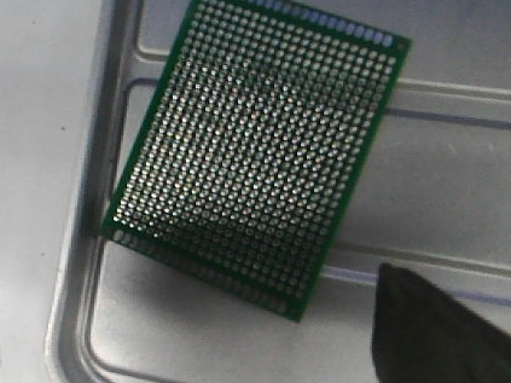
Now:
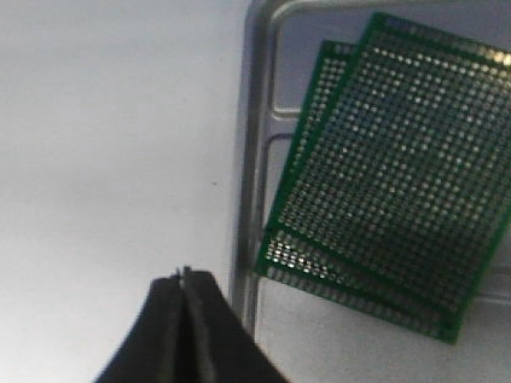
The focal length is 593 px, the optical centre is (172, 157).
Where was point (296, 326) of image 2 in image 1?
[141, 296]
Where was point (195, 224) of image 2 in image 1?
[37, 173]
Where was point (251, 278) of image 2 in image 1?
[97, 240]
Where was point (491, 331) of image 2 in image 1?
[336, 310]
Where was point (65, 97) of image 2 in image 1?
out of view
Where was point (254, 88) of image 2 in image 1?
[117, 21]
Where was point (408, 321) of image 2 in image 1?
[257, 297]
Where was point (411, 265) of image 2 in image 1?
[267, 238]
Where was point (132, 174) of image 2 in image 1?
out of view
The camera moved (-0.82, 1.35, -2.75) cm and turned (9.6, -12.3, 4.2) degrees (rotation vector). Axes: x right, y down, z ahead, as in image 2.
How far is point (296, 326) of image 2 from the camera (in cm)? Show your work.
Same point in image 1: (141, 296)
Lens distortion: small
Corrected for the turn = (141, 296) rotated by (-9.6, 12.3, -4.2) degrees = (286, 407)
Parallax in y = 407 - 326 = 81 px
Pixels from centre = 407 - 157 = 250 px
Depth = (focal length · move down - pixels from centre · move ahead) / parallax = (593 · 1.35 - 250 · (-2.75)) / 81 = (800.55 - (-687.5)) / 81 = 1488.05 / 81 = 18.4 cm
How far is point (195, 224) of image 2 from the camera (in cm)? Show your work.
Same point in image 1: (37, 173)
Lens distortion: small
Corrected for the turn = (37, 173) rotated by (-9.6, 12.3, -4.2) degrees = (171, 278)
Parallax in y = 278 - 224 = 54 px
Pixels from centre = 278 - 157 = 121 px
Depth = (focal length · move down - pixels from centre · move ahead) / parallax = (593 · 1.35 - 121 · (-2.75)) / 54 = (800.55 - (-332.75)) / 54 = 1133.3 / 54 = 21.0 cm
